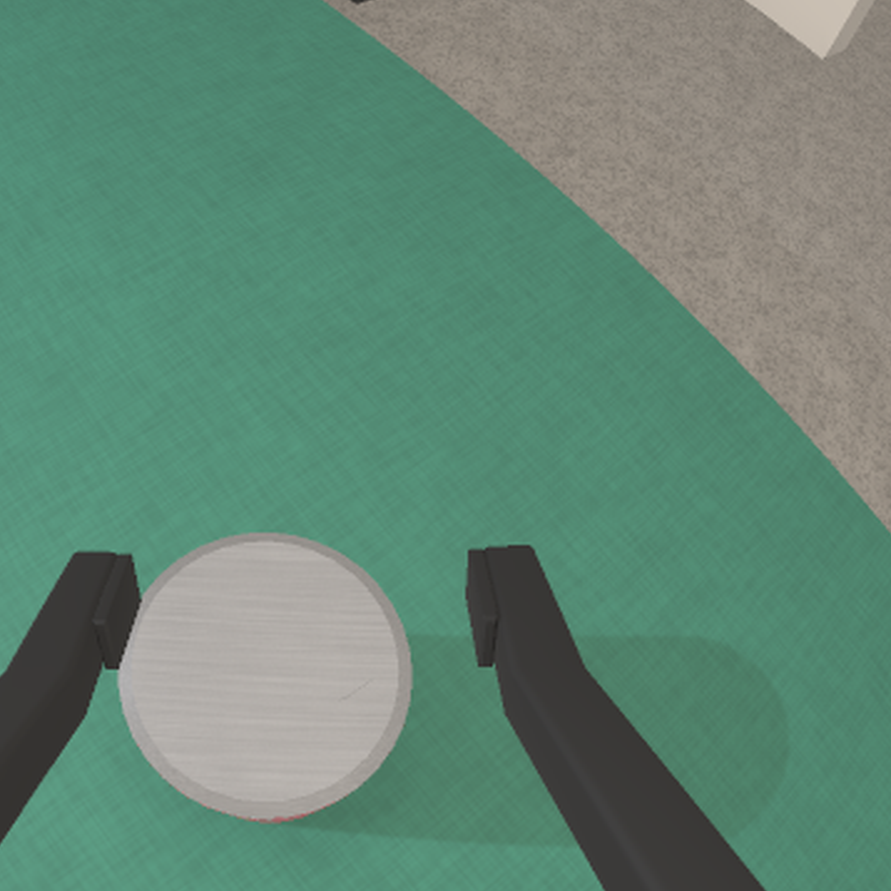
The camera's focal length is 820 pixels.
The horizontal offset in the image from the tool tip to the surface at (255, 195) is 0.04 m left.
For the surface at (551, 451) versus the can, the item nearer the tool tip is the can.
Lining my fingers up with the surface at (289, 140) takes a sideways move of 0.03 m left.
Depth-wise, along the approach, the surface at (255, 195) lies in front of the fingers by 0.32 m.
